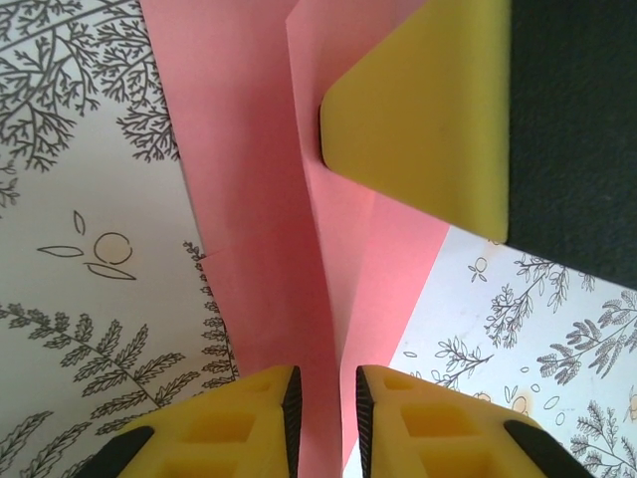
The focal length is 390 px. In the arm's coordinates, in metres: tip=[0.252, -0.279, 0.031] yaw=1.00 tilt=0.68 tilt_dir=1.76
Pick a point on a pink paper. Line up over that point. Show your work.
Pink paper: pixel (317, 264)
Where the gripper would land: (301, 364)
Error right in the image ≈ 0.004 m
Error up in the image ≈ 0.027 m
Image right, in the arm's axes = (cos(yaw), sin(yaw)) = (cos(1.00), sin(1.00)) = (0.540, 0.841)
Image up, in the arm's axes = (-sin(yaw), cos(yaw)) = (-0.841, 0.540)
Move = error right × image right + error up × image up = 0.004 × (0.540, 0.841) + 0.027 × (-0.841, 0.540) = (-0.021, 0.018) m
New position = tip + move = (0.252, -0.279) + (-0.021, 0.018) = (0.231, -0.261) m
Length of the move = √((-0.021)² + 0.018²) = 0.028 m
Lined up before moving (within 0.02 m)? 0.028 ≥ 0.02, so no
